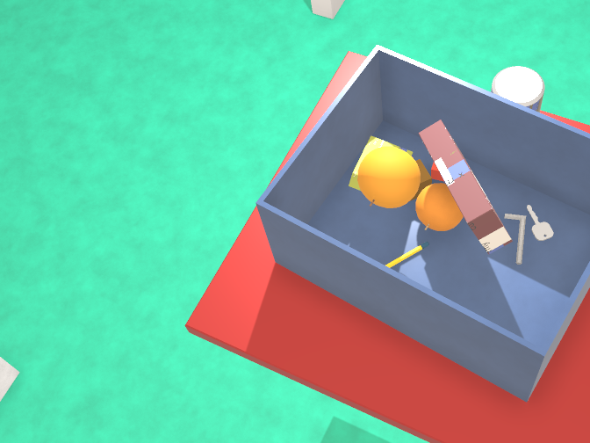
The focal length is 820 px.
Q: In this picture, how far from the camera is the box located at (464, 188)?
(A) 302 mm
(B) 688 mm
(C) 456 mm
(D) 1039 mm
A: (D)
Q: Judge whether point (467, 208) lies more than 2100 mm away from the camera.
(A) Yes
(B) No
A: (B)
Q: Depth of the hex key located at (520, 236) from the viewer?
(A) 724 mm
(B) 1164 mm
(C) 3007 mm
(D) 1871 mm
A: (B)
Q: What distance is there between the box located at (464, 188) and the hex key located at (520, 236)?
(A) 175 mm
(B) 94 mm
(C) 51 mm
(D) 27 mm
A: (A)
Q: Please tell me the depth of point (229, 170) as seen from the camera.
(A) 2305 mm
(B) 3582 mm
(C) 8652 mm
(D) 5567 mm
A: (A)
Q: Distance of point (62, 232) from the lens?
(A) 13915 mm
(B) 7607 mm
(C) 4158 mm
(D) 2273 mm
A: (D)
